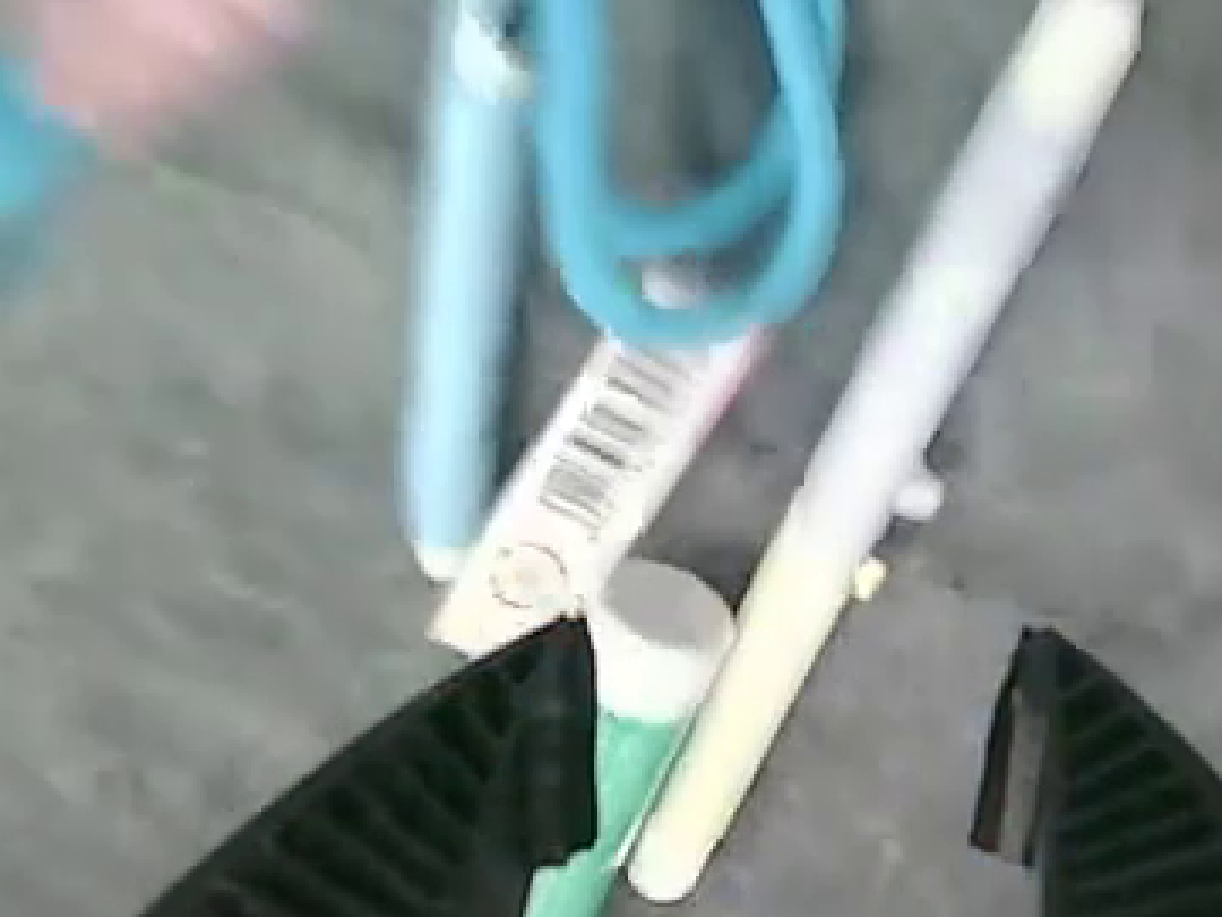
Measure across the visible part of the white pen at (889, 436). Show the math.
Physical span: about 1.2 cm
Opposite edges: (837, 410), (925, 454)
Span in the image = sqrt((925 - 837)^2 + (454 - 410)^2) = 98 px
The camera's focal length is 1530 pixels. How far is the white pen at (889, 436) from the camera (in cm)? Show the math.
Distance from the camera = focal length * physical span / span in the image = 1530 * 1.2 / 98 = 18.7 cm
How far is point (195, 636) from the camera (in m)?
0.211
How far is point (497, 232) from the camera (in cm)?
18.1
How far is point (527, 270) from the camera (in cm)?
18.6
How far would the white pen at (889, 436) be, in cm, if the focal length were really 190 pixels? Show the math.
Distance from the camera = focal length * physical span / span in the image = 190 * 1.2 / 98 = 2.3 cm
